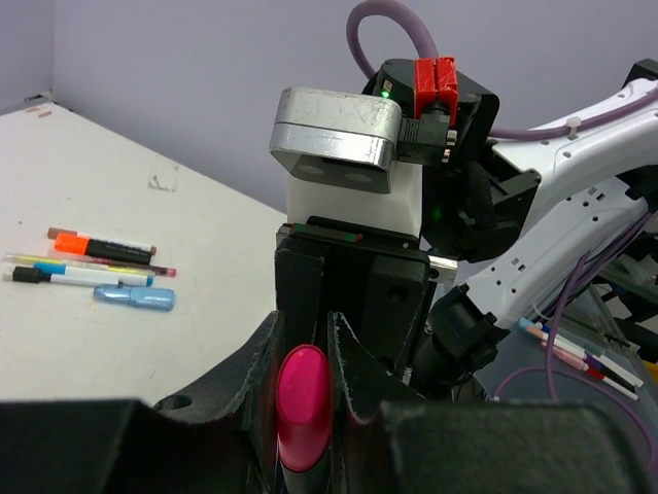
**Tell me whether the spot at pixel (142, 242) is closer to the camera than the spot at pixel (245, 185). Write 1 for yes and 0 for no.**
1

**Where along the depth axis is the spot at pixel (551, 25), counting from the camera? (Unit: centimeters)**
It's 57.4 centimetres away.

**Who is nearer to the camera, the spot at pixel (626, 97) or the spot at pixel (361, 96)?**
It looks like the spot at pixel (361, 96) is nearer.

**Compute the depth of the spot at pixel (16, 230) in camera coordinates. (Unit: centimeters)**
Somewhere near 47.9 centimetres.

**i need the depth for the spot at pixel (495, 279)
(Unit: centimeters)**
About 45.2 centimetres.

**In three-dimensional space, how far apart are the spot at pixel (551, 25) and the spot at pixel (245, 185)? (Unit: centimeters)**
Approximately 57.3 centimetres.

